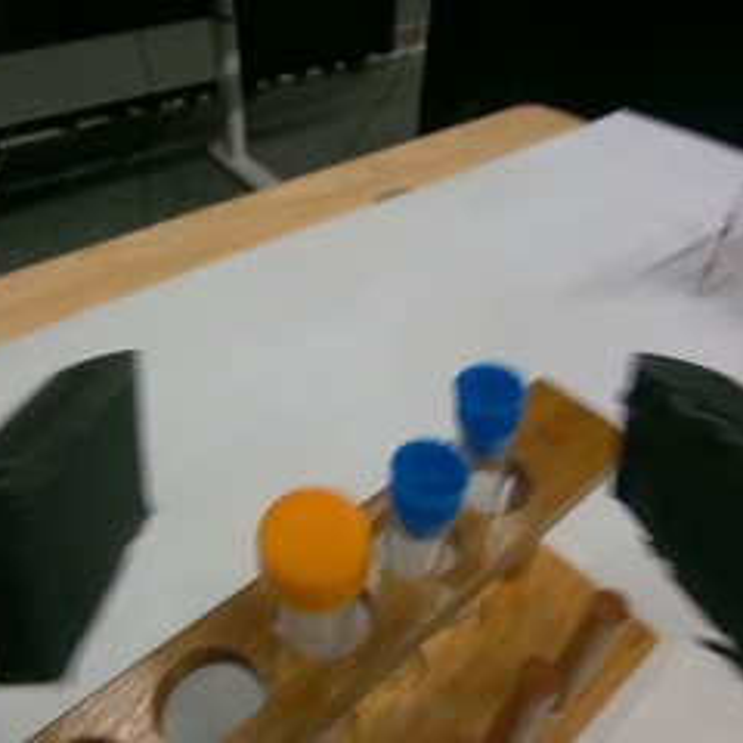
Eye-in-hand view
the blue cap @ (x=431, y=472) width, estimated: 0.014 m
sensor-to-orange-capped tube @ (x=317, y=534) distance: 0.122 m
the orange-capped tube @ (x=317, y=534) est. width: 0.019 m
